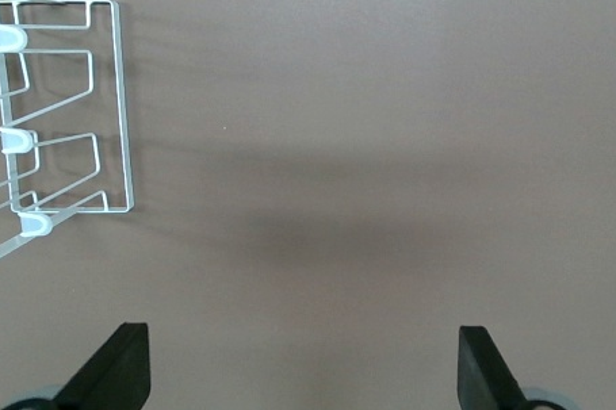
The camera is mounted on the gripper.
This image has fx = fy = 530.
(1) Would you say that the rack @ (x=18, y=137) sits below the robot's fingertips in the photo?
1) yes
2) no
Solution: 2
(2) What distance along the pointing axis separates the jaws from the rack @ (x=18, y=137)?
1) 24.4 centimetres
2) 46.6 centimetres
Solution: 1
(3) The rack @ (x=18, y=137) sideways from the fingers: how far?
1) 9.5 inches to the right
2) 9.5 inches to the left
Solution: 2
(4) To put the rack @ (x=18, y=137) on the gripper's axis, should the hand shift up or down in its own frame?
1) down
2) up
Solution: 2
